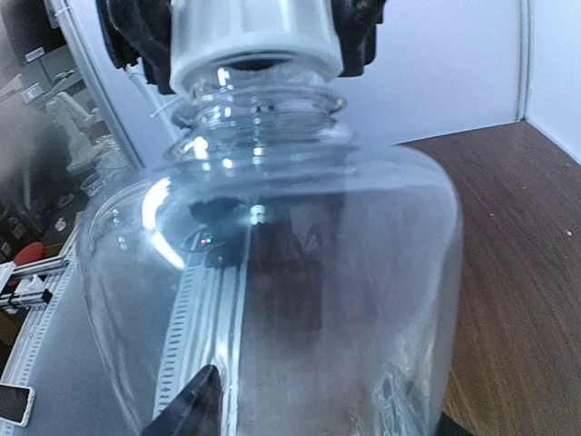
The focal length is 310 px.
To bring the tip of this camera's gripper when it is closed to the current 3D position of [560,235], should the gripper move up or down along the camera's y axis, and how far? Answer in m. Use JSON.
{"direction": "up", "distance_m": 0.024}

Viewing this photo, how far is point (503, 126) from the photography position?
2.002 feet

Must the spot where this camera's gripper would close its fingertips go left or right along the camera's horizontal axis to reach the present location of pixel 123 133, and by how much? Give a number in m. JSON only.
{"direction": "left", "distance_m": 0.409}

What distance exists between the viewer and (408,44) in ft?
1.819

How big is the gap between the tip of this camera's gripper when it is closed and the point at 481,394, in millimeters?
290

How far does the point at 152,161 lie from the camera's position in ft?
2.275

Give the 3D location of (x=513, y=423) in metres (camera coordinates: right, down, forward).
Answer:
(0.228, 0.216, 0.213)

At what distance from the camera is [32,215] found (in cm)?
230.7

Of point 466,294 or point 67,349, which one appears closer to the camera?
point 466,294

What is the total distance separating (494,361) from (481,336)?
0.117 ft

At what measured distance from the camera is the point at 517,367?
256 mm

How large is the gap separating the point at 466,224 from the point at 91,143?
4.388 ft

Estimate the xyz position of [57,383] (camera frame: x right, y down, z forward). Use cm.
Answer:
(-41.1, 29.0, 36.7)

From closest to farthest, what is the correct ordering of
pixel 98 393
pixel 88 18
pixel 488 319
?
pixel 488 319 < pixel 98 393 < pixel 88 18

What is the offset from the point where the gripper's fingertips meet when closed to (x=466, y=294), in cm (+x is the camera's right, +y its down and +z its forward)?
(22.0, 4.7, 25.7)

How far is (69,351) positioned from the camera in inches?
16.47

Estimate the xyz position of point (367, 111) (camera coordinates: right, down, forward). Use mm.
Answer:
(160, -233, 647)

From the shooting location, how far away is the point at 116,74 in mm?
548

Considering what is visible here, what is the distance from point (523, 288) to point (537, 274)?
0.036m

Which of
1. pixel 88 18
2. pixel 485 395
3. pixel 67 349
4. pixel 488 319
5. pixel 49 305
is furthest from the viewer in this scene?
pixel 49 305

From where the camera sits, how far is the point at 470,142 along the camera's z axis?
59.3cm

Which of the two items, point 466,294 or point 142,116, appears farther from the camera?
point 142,116

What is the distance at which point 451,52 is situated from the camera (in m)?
0.563

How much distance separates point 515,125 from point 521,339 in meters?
0.560

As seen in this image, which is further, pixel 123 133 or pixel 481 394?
pixel 123 133

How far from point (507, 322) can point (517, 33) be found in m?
0.679

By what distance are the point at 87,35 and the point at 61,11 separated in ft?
0.298
